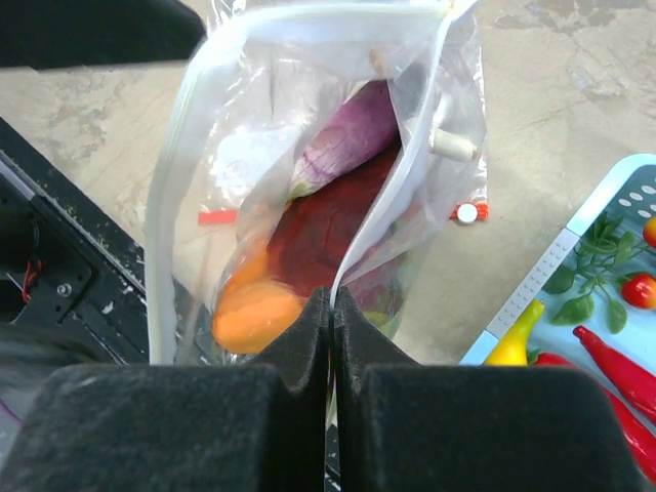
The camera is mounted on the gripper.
pixel (236, 42) depth from viewpoint ... 12 cm
pixel (261, 354) camera depth ... 8 cm
depth to pixel (416, 30) ... 14 cm
depth reading for pixel (425, 274) ... 34 cm
